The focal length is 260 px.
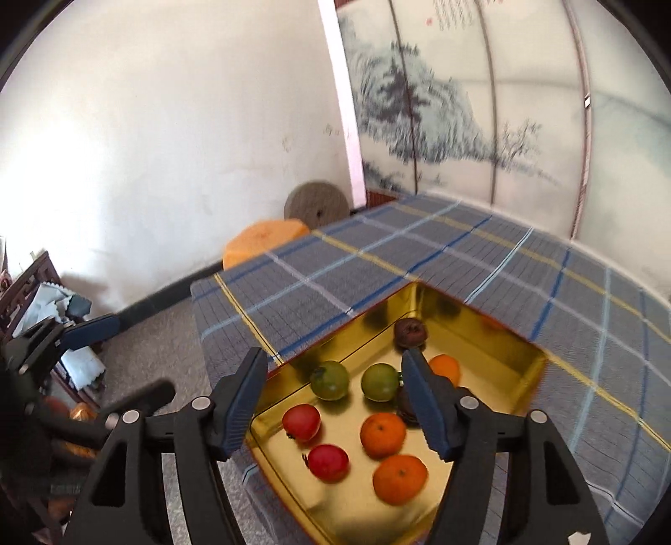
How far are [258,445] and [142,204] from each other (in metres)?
1.522

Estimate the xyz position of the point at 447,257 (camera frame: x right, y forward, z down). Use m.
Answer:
(0.187, 0.395, -0.044)

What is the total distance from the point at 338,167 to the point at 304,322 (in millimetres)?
1638

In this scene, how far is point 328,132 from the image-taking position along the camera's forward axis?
1.538m

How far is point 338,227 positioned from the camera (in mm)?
539

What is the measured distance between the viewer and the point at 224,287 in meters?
0.416

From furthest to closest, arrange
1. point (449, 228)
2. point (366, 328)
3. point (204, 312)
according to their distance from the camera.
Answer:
point (449, 228) > point (204, 312) > point (366, 328)

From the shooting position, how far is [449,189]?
1189 millimetres

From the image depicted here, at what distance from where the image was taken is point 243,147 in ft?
4.298

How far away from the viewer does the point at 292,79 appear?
1218 millimetres

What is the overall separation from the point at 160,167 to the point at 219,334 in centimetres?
134.1

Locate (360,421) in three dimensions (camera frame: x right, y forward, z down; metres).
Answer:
(0.024, 0.208, 0.124)

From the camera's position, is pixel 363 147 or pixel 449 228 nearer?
pixel 449 228

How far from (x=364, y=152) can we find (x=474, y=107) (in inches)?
34.61

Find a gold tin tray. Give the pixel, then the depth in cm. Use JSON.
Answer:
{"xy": [520, 352], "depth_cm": 19.3}

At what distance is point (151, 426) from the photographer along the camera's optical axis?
6.1 centimetres

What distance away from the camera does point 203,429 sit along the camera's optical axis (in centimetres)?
6.3

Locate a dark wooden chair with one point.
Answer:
(33, 285)
